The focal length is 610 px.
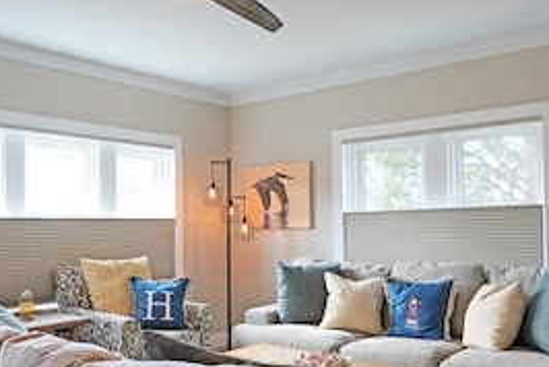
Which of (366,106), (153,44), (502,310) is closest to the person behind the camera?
(502,310)

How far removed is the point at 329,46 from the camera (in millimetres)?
4612

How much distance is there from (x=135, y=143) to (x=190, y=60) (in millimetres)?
867

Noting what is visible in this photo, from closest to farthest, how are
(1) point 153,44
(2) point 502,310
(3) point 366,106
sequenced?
(2) point 502,310 → (1) point 153,44 → (3) point 366,106

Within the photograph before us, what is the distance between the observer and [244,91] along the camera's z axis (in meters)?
5.89

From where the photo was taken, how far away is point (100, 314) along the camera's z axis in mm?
3992

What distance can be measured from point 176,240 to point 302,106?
1.64m

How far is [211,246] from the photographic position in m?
5.75

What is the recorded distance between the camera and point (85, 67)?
15.6 ft

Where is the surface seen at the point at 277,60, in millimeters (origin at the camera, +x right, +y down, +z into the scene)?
(3, -959, 4934)

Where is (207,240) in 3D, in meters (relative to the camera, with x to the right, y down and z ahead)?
(-0.65, 0.54, 5.73)

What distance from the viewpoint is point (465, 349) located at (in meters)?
3.61

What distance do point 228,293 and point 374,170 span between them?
5.97 feet

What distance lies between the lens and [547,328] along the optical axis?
11.2ft

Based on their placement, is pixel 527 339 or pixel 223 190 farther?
pixel 223 190

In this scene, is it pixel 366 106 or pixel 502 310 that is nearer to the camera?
pixel 502 310

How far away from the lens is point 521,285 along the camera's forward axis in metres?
3.73

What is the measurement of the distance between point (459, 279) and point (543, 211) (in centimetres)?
77

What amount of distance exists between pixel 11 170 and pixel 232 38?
1.86m

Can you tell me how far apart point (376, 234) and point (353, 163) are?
64 centimetres

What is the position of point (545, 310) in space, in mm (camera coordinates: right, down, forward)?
(1481, 710, 3488)

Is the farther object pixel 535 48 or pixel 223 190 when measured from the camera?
pixel 223 190

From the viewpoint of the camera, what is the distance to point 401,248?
4909 mm
